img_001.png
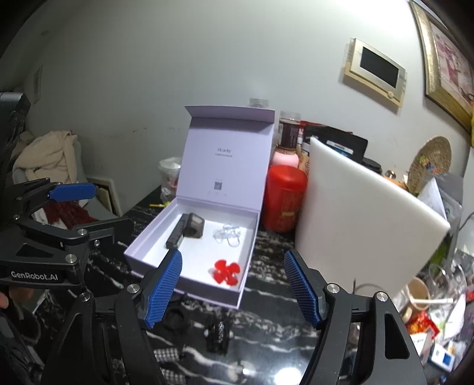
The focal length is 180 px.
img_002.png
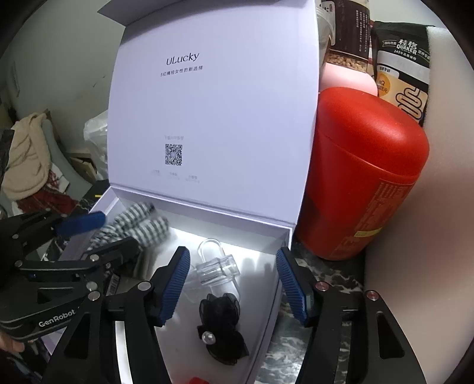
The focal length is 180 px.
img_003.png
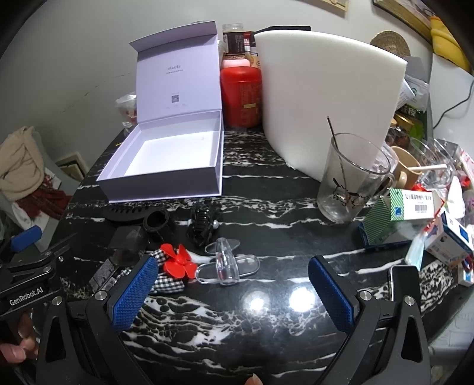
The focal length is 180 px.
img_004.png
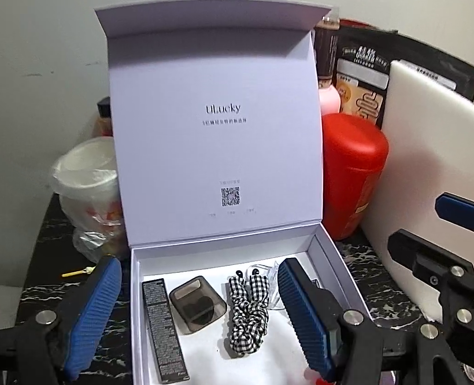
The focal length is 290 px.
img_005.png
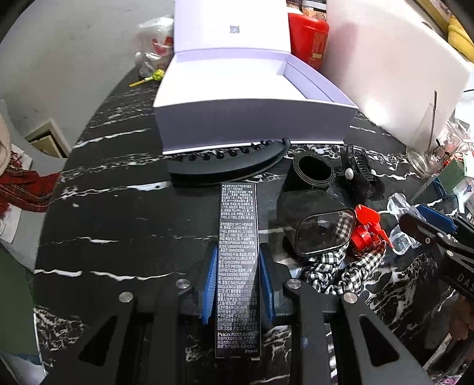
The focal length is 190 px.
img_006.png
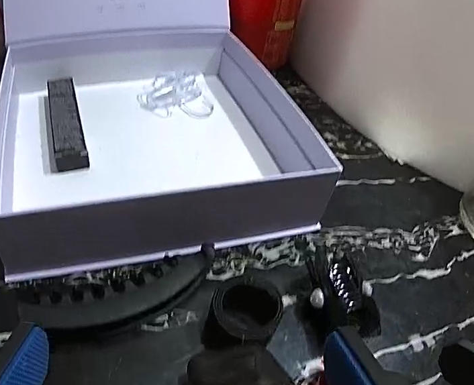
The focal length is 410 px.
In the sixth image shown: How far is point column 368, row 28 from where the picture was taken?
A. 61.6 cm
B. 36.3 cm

B.

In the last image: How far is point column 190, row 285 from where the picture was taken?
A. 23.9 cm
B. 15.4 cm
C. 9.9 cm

A.

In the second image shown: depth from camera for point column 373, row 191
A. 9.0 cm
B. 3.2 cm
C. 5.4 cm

A.

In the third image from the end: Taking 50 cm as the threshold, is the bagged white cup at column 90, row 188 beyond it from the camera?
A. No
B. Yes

A.

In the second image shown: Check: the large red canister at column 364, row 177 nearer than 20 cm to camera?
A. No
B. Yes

B.

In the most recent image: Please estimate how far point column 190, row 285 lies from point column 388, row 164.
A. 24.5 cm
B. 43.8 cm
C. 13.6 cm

A.

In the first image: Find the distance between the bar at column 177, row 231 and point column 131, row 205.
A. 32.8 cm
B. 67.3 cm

B.

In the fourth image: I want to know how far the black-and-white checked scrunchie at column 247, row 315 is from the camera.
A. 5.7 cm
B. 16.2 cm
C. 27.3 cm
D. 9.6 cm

C.

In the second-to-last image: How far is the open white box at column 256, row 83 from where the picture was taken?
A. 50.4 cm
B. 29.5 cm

B.

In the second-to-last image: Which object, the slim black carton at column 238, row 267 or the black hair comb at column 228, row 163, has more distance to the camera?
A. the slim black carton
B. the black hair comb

B.

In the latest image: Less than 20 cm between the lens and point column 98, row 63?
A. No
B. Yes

A.

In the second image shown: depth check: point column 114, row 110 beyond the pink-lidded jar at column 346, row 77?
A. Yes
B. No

A.

